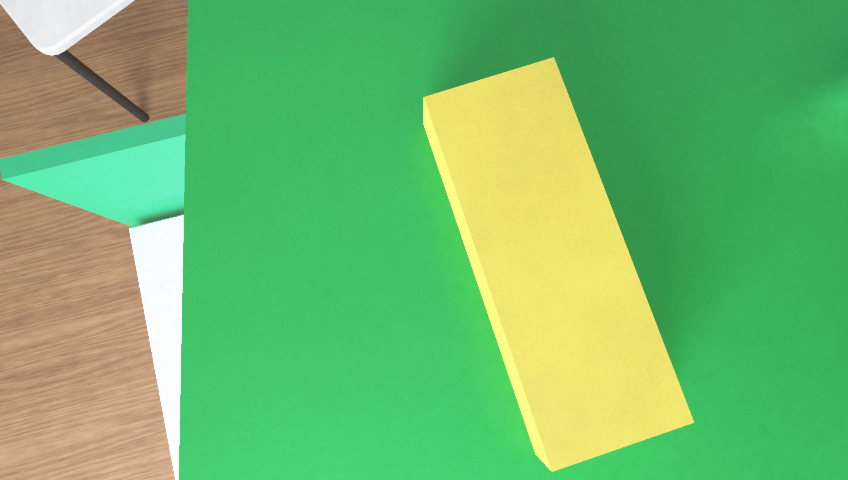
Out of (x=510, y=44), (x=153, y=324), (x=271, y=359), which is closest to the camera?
(x=271, y=359)

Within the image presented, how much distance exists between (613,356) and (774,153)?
4.83 inches

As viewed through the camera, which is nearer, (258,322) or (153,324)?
(258,322)

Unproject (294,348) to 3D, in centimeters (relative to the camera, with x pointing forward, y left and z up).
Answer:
(23.4, 5.3, -4.4)

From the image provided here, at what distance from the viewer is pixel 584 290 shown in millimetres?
209

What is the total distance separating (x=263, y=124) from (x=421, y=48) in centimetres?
7.7

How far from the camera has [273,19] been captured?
257mm

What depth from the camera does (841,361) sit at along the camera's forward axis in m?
0.234

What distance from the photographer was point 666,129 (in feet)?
0.818

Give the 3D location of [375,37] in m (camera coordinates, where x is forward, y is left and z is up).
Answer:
(0.256, 0.022, 0.090)

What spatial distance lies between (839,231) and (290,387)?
0.782 feet

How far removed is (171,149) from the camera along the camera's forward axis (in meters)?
0.564

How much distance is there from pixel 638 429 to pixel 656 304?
58 millimetres

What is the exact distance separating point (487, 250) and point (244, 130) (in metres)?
0.119

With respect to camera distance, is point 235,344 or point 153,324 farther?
point 153,324

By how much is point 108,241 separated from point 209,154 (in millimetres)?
1670

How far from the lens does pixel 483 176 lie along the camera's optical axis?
21.6cm

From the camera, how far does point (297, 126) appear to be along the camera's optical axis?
249 mm

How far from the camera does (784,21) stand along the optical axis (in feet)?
0.845

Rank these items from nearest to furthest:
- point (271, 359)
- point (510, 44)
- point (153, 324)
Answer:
point (271, 359), point (510, 44), point (153, 324)

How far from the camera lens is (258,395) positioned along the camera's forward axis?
0.231 metres

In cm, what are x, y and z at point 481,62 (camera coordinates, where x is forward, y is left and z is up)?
(25.4, -2.5, 7.9)
